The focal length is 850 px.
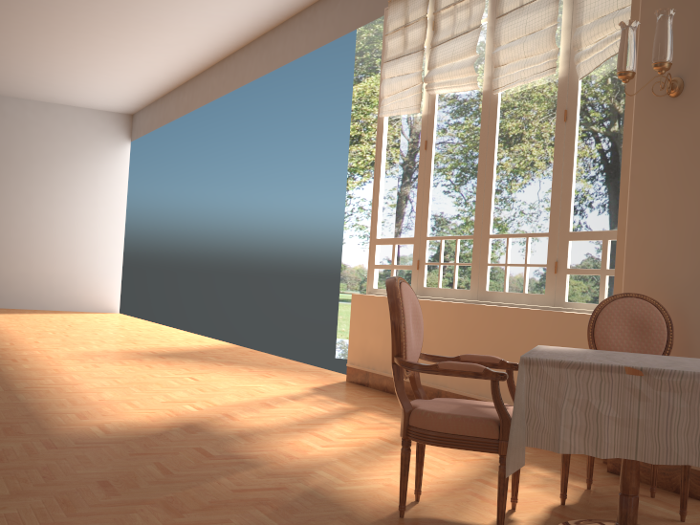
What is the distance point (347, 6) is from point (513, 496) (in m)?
6.44

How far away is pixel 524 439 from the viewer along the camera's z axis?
9.41 feet

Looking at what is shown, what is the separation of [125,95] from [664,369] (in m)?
13.8

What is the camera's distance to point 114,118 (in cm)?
1682

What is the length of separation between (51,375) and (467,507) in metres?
4.33

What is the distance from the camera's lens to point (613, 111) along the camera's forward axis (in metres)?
5.27

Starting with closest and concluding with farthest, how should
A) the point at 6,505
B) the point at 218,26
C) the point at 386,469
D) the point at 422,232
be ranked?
1. the point at 6,505
2. the point at 386,469
3. the point at 422,232
4. the point at 218,26

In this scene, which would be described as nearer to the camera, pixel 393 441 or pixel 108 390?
pixel 393 441

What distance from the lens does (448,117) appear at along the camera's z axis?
686 centimetres

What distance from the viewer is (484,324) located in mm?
5984

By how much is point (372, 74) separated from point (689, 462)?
1193cm

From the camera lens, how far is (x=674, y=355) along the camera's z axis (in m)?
4.09

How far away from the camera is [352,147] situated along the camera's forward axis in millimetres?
14091

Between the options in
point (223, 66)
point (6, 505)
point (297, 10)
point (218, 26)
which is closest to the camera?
point (6, 505)

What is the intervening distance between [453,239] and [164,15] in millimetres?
5559

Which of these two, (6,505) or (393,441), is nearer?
(6,505)

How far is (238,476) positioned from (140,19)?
8.15 m

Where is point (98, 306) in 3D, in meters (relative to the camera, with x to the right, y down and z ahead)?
(-5.00, 0.87, 16.68)

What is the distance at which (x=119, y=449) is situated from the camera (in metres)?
4.12

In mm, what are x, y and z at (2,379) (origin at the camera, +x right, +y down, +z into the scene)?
(-2620, 879, 6313)

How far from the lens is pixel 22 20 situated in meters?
10.9

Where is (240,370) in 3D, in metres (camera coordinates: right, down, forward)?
(-1.04, 1.02, 8.00)

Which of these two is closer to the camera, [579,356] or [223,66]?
[579,356]
